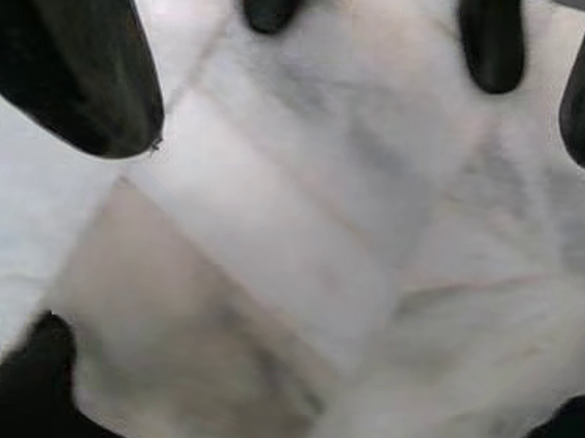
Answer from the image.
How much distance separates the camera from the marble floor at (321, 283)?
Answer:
64.4 cm
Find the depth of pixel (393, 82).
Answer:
61.3 cm
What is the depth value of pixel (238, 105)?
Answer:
61.4 cm
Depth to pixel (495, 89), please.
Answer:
59.9 cm
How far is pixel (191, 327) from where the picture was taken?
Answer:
64.6 cm
